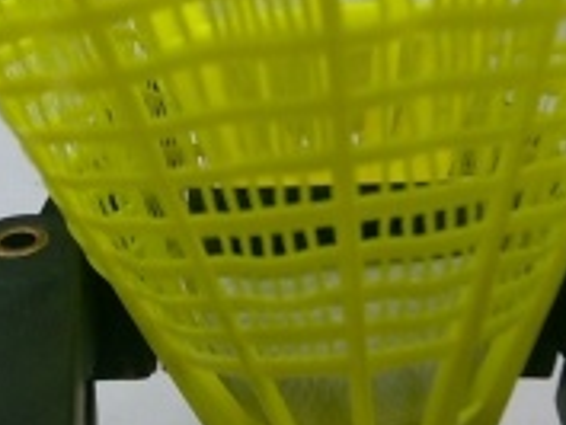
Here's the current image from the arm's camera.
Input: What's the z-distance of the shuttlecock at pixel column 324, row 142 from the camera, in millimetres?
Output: 55 mm
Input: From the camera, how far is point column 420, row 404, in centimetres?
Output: 7.2 cm
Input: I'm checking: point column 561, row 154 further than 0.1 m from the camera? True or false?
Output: false
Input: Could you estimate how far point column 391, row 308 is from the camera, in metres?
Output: 0.067 m
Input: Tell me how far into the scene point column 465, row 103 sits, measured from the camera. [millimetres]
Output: 55 mm
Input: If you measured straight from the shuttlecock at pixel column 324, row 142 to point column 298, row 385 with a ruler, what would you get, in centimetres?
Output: 2.9 cm
